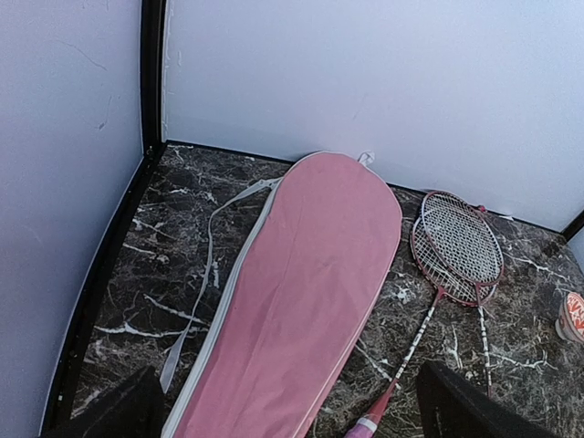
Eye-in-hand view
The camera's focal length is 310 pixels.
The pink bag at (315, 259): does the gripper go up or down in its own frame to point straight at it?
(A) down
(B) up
A
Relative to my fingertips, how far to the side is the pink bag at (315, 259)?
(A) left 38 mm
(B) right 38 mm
B
